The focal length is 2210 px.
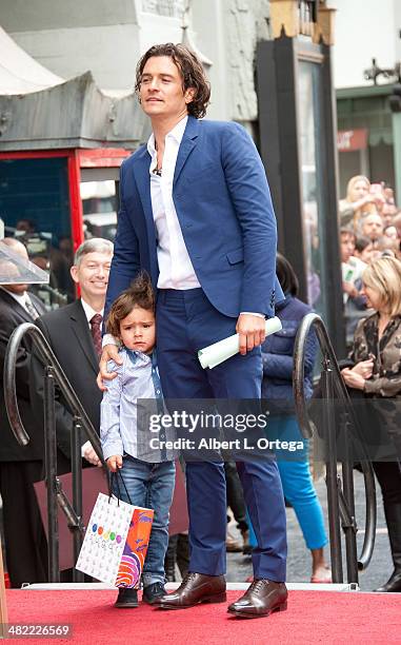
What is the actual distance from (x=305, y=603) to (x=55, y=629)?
3.15 feet

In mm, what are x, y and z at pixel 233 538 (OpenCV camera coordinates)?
(203, 1338, 13759)

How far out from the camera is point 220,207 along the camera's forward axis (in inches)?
293

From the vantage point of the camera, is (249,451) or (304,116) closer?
(249,451)

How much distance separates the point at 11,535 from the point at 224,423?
3.42 meters

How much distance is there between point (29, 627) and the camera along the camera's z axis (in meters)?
7.44

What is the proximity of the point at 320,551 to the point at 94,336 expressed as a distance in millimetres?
2342

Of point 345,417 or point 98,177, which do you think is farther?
point 98,177

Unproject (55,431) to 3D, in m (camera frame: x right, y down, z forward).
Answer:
(-0.61, 0.46, 9.33)

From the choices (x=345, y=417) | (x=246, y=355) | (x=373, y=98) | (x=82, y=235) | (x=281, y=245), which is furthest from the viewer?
(x=373, y=98)

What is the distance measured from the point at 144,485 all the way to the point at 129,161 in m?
1.16

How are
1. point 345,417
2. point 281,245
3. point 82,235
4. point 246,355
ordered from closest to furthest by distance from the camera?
point 246,355 < point 345,417 < point 82,235 < point 281,245

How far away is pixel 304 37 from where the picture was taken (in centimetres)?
1905

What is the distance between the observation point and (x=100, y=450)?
9.30 metres

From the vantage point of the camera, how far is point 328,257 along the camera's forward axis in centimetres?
1954

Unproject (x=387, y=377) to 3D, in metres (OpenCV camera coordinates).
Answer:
(0.94, 0.28, 11.15)

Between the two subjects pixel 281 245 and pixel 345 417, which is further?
pixel 281 245

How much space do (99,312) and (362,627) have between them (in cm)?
339

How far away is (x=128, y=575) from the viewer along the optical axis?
7.60 m

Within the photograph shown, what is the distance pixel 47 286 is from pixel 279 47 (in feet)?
16.9

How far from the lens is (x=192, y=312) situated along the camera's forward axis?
7442mm

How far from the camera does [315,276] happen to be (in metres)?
18.9

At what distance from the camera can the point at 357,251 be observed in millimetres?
20047
